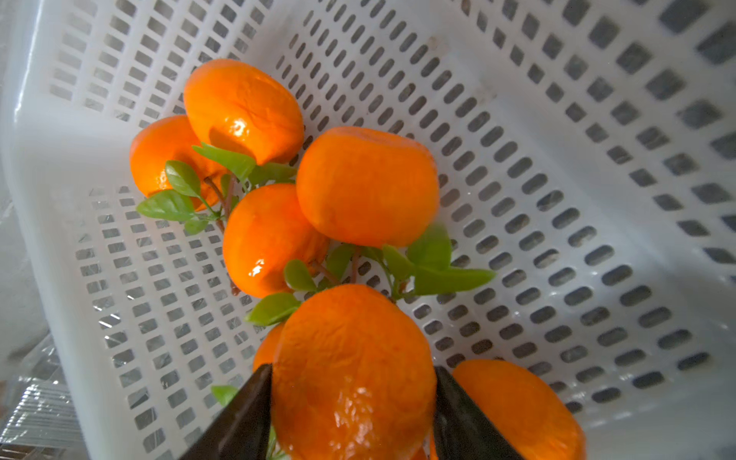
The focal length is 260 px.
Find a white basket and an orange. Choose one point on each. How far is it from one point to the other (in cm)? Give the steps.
White basket: at (568, 104), depth ≈ 9.8 cm
Orange: at (366, 176), depth ≈ 9.6 cm
Difference in the image plane ≈ 8.1 cm
Depth difference = 9.8 - 9.6 = 0.2 cm
Total distance = √(difference in the image plane² + depth difference²) = √(8.1² + 0.2²) = 8.1 cm
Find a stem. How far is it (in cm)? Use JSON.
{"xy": [323, 270], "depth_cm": 13.2}
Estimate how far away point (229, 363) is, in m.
0.16
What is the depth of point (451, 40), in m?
0.13
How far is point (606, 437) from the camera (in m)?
0.11
